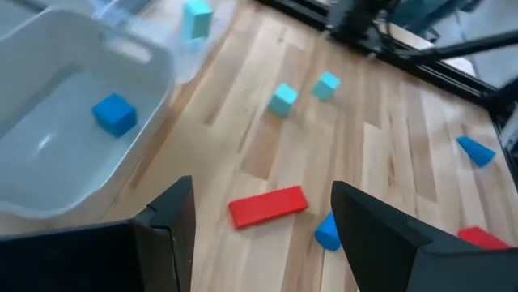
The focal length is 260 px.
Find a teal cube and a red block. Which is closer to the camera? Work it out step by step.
Teal cube: pixel (328, 82), depth ≈ 41.3 cm
Red block: pixel (256, 209), depth ≈ 28.6 cm
Compare the depths: 28.6 < 41.3
Closer to the camera: red block
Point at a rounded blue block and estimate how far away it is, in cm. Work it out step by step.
Position in the image: (326, 234)
Edge pixels: (322, 221), (330, 249)
Span in pixels = √((330 − 322)² + (249 − 221)²) = 29 px
Physical span ≈ 3.3 cm
Distance from the camera = focal length × physical span / span in pixels = 260 × 3.3 / 29 = 29.6 cm
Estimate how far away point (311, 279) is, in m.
0.278
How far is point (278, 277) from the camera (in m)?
0.269
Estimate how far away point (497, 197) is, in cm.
44.3
